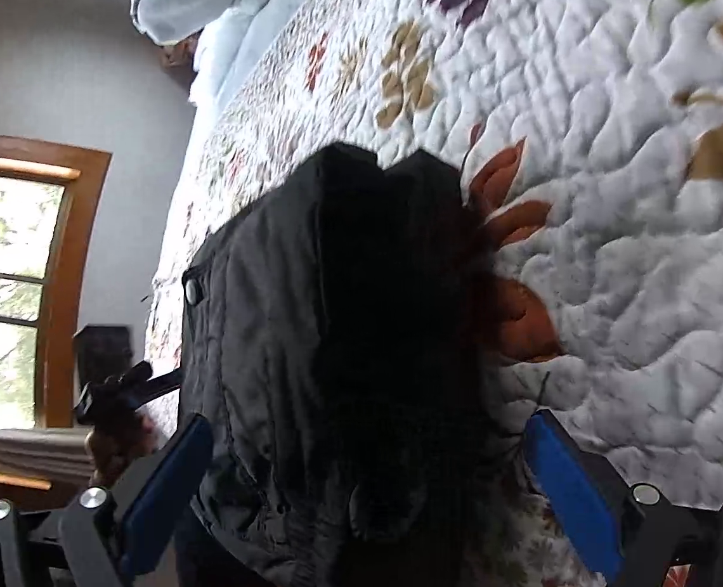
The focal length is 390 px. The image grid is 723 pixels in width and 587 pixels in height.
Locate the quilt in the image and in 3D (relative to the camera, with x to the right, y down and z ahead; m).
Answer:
(654, 252), at (0.092, -0.014, 0.097)

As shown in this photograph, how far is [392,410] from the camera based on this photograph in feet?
0.41

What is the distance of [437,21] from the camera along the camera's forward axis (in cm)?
20.8

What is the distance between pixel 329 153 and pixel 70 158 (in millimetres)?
1978

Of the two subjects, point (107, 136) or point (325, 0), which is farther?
point (107, 136)

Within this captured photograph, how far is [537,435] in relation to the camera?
0.10 meters

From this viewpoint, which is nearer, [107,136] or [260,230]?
[260,230]

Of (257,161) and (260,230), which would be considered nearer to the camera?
(260,230)

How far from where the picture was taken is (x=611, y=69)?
11.0cm

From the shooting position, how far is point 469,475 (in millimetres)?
137

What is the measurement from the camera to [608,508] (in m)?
0.06

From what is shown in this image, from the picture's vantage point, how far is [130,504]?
65 millimetres

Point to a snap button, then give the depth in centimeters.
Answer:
(193, 290), 24.3 centimeters

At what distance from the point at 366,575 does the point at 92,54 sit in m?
2.45

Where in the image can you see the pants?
[344, 366]

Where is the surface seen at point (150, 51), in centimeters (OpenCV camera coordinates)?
(-120.2, -138.2, 166.4)

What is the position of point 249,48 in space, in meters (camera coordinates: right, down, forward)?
(-0.278, -0.607, 0.798)

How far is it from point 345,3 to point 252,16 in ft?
2.33

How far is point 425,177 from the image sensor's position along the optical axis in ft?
0.47

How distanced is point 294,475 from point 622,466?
115 mm
